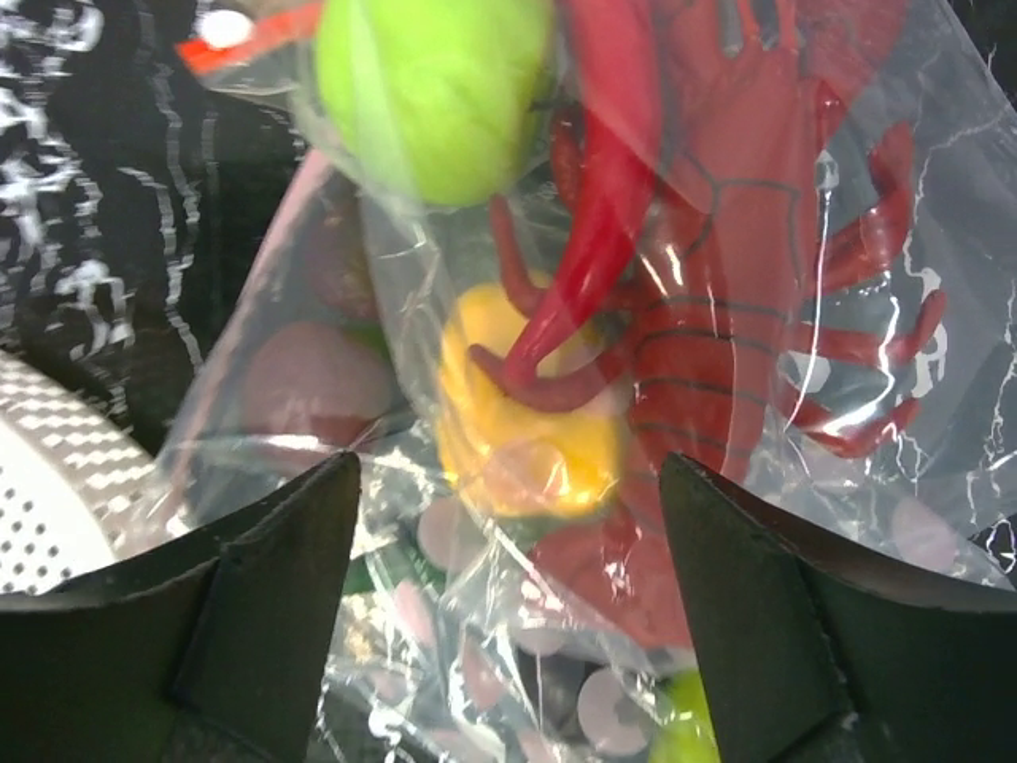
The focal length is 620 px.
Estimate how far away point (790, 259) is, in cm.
17.4
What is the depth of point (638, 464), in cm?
19.2
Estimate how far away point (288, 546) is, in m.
0.10
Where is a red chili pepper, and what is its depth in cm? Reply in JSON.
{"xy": [612, 30], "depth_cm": 18.7}
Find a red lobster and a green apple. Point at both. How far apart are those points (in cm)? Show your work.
Red lobster: at (728, 269), depth: about 17.2 cm
Green apple: at (429, 83), depth: about 17.8 cm
Gap across the image: about 10.0 cm
Depth gap = 17.8 - 17.2 = 0.6 cm
Total distance = sqrt(gap across the image^2 + depth gap^2) = sqrt(10.0^2 + 0.6^2) = 10.0 cm
